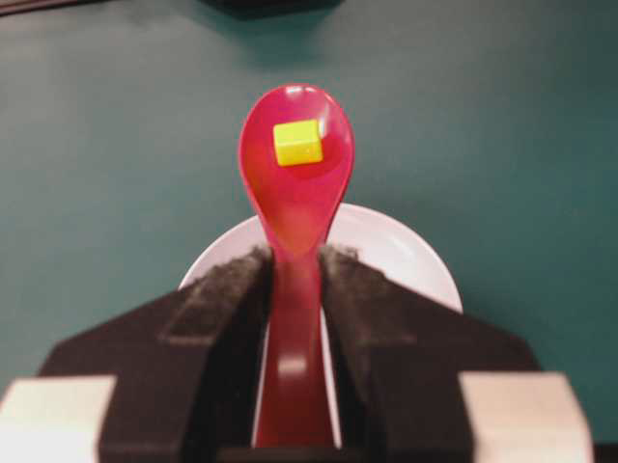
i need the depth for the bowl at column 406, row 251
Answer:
Approx. 370 millimetres.
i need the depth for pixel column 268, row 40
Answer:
Approx. 570 millimetres.
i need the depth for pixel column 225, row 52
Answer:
Approx. 567 millimetres.
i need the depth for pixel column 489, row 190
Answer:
Approx. 447 millimetres.
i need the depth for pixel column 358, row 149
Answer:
Approx. 484 millimetres.
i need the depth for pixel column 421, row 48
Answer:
Approx. 542 millimetres.
